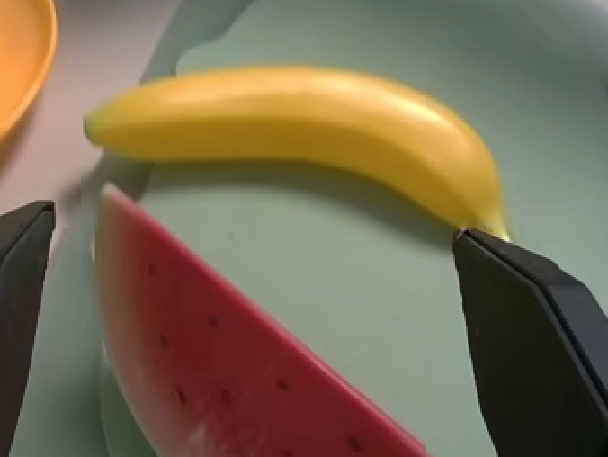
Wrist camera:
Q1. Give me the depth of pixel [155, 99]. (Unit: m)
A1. Pixel [155, 99] sits about 0.24 meters away.

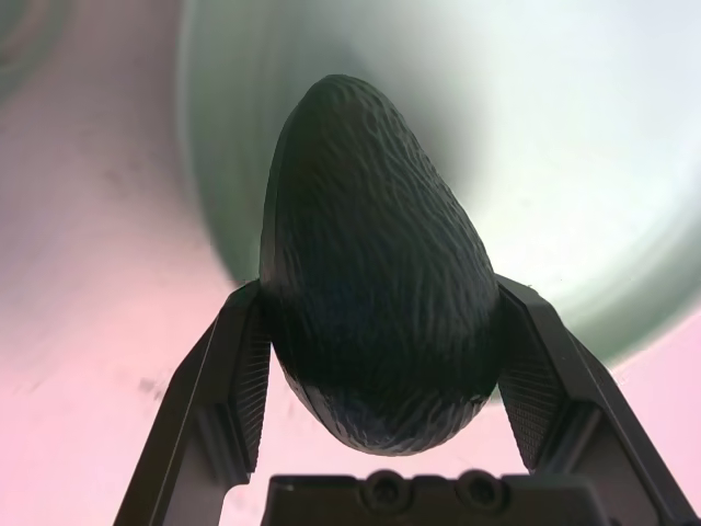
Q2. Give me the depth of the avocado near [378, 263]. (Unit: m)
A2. The avocado near [378, 263] sits about 0.09 meters away.

